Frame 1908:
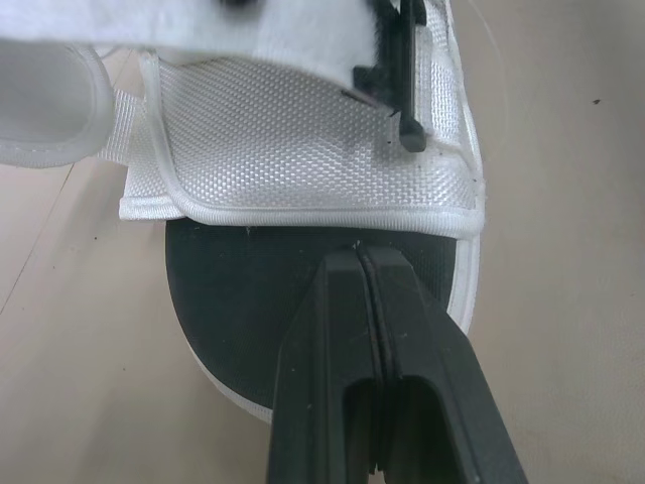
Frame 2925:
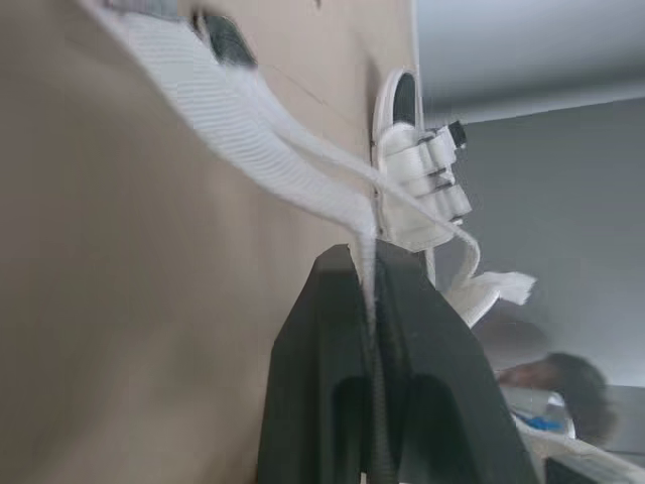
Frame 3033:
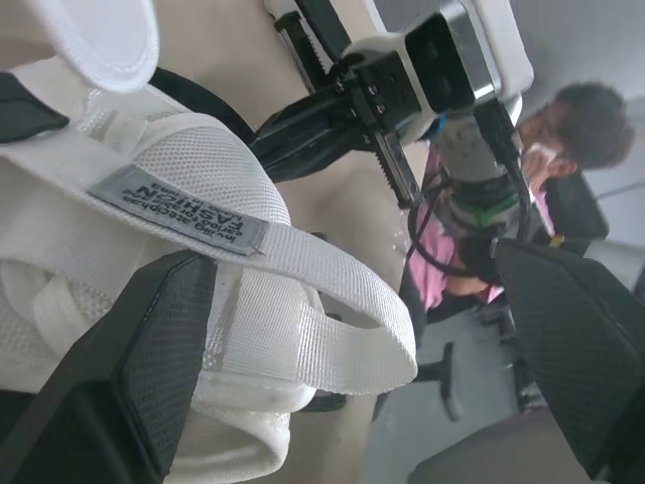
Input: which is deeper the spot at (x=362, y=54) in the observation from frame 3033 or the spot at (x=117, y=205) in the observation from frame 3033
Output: The spot at (x=362, y=54) in the observation from frame 3033
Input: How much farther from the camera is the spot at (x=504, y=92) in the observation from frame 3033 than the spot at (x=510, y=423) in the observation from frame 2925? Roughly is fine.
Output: 12cm
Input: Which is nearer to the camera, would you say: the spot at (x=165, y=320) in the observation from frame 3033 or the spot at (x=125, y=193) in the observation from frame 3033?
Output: The spot at (x=165, y=320) in the observation from frame 3033
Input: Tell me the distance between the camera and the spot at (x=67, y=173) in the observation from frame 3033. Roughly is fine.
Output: 9cm
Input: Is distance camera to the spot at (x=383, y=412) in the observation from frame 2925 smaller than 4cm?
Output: No
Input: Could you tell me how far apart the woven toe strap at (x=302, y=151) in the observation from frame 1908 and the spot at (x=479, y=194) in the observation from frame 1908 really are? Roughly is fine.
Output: 4cm
